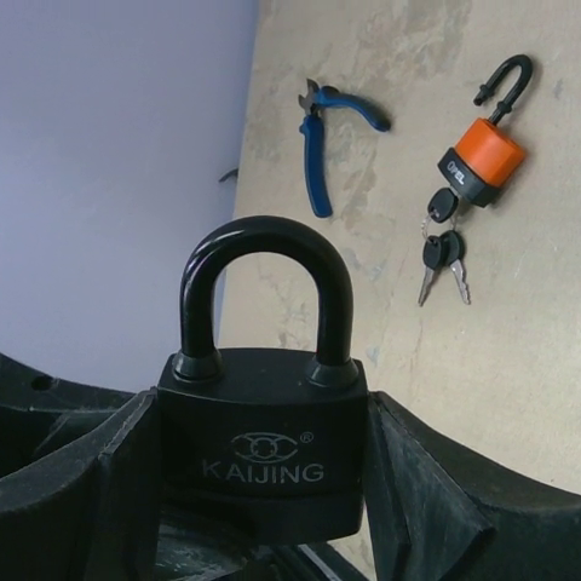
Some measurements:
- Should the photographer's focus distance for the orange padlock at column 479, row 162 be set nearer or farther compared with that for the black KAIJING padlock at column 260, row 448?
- farther
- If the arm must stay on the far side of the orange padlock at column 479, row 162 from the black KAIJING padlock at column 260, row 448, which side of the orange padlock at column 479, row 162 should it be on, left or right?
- right
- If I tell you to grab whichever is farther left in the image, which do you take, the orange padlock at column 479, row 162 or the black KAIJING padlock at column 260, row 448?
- the black KAIJING padlock
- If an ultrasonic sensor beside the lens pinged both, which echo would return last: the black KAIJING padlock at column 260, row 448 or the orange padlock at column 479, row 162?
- the orange padlock
